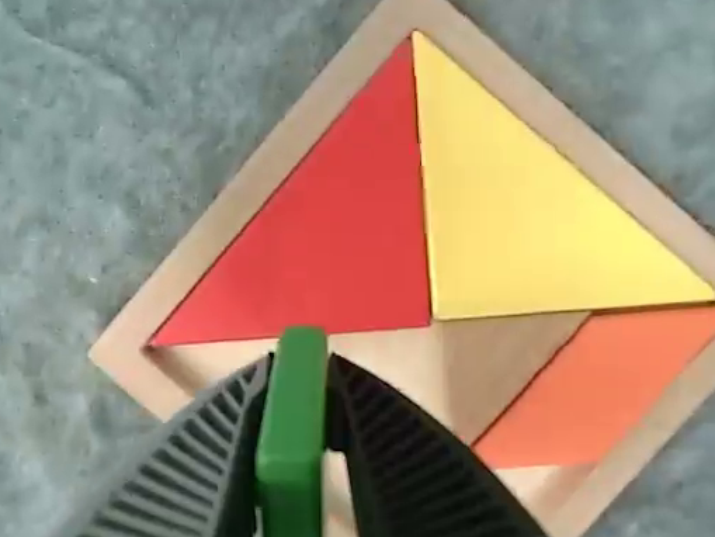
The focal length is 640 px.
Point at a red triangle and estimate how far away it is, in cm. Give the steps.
Pixel: (318, 238)
Edge pixels: (276, 190), (428, 319)
Size in pixels = √((428 − 276)² + (319 − 190)²) = 199 px
Actual size ≈ 4.6 cm
Distance from the camera = focal length × actual size ÷ size in pixels = 640 × 4.6 ÷ 199 = 14.8 cm
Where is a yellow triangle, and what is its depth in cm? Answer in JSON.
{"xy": [521, 224], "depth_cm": 14.5}
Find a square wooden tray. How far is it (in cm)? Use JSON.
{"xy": [266, 175], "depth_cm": 14.5}
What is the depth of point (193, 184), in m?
0.153
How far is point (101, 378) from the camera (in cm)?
15.6
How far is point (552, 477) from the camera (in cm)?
15.3
